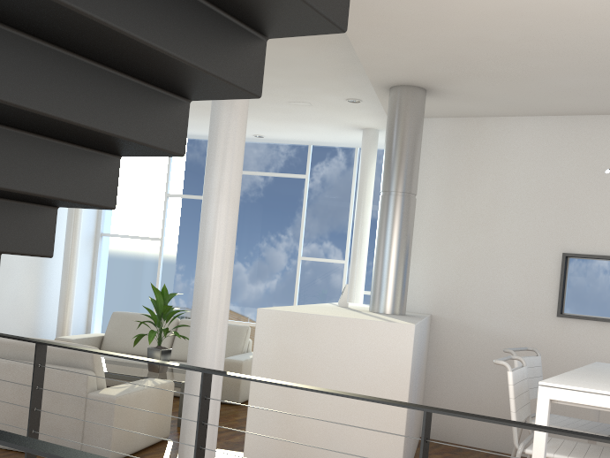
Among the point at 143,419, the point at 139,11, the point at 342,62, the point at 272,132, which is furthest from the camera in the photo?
the point at 272,132

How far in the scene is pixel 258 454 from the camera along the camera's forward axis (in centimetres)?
366

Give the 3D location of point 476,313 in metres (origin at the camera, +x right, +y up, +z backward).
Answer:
(1.14, -0.56, -5.23)

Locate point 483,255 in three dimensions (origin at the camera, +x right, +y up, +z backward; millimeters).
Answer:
(1188, -176, -5251)

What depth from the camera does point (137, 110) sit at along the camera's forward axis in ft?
6.93

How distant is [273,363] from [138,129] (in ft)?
6.00

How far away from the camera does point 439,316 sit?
5.35m

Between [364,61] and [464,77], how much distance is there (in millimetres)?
587

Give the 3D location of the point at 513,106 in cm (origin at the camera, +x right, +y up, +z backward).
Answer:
(130, 76, -499)

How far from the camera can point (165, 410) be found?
4373 mm

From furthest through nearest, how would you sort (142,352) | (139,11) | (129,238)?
(129,238)
(142,352)
(139,11)

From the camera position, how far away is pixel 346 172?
8218 millimetres

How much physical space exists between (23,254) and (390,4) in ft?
6.21

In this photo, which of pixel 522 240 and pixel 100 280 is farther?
pixel 100 280

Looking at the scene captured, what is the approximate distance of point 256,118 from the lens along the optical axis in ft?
23.4

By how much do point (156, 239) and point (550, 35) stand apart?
573cm

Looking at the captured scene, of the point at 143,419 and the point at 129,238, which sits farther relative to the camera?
the point at 129,238

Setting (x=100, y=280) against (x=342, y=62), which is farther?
(x=100, y=280)

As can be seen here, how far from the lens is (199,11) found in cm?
193

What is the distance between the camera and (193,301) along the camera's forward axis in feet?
10.1

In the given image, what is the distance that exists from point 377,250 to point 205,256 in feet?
6.04

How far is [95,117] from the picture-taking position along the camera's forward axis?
1976 millimetres

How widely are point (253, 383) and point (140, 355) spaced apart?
3.09 metres
